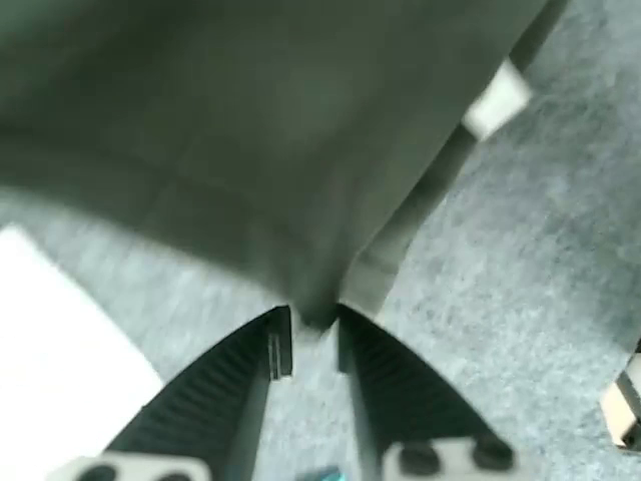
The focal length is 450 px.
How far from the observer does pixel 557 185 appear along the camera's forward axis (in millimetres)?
171

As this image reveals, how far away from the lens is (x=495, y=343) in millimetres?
210

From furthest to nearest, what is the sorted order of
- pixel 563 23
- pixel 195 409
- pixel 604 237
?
1. pixel 604 237
2. pixel 563 23
3. pixel 195 409

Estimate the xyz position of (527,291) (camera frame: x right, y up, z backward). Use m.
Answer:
(0.092, -0.023, -0.198)

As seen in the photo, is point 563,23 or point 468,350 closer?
point 563,23

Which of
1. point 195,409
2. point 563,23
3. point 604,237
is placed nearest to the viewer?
point 195,409

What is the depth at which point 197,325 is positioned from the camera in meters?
0.166

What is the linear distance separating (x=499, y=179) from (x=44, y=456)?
0.202 meters

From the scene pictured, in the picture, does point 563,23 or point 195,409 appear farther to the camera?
point 563,23

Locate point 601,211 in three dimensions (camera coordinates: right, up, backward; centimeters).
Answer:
(11.6, 1.0, -18.4)

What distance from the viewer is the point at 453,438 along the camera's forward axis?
80 mm

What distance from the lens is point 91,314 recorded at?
153mm

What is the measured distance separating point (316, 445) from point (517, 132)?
16.1 cm

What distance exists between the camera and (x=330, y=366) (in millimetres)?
190

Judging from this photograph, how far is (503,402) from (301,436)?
98 mm

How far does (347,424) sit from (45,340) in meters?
0.133

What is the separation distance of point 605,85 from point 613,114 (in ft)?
0.041

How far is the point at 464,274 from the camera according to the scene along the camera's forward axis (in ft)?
0.601

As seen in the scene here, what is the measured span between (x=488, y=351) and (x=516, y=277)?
4.1cm

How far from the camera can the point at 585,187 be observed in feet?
0.574

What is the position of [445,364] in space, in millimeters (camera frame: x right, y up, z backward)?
(61, -58, -210)

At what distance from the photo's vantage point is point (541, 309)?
0.673 feet

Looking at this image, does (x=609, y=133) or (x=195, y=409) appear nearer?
(x=195, y=409)
